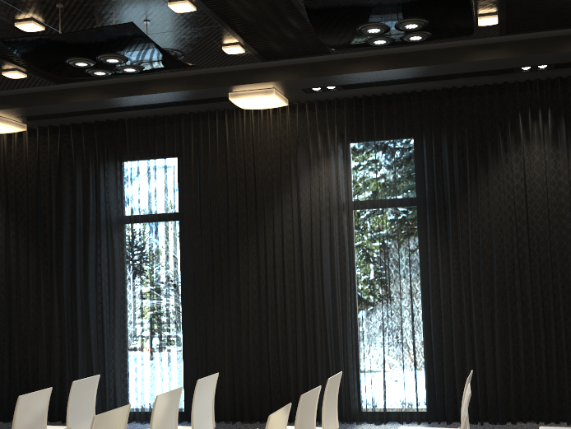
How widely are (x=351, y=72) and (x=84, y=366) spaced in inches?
179

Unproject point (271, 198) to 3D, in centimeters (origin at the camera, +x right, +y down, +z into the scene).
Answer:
(-16, -18, 811)

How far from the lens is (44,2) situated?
5.57 metres

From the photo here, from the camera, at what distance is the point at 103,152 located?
865 centimetres

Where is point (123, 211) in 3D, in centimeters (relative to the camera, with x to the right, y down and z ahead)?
(-184, -4, 847)

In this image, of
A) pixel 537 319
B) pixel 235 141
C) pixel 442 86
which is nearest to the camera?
pixel 537 319

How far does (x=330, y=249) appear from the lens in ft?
25.8

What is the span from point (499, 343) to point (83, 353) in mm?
4676

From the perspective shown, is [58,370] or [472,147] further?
[58,370]

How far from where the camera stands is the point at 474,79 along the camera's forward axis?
7.39 m

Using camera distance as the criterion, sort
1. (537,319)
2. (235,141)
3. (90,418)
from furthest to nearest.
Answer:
1. (235,141)
2. (537,319)
3. (90,418)

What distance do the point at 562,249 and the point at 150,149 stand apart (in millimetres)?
4632

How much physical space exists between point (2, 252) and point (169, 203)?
7.33ft

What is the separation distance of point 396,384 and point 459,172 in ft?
7.52

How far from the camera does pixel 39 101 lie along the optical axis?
8.04 meters

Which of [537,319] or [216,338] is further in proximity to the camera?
[216,338]

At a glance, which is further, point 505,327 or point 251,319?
point 251,319

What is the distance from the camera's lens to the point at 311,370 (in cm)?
776

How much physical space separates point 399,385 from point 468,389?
313cm

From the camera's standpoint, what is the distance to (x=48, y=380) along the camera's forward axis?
28.3 feet

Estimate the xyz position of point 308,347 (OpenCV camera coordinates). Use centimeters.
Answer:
(24, 142, 773)

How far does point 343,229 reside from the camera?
25.3ft

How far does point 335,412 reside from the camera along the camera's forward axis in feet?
17.2
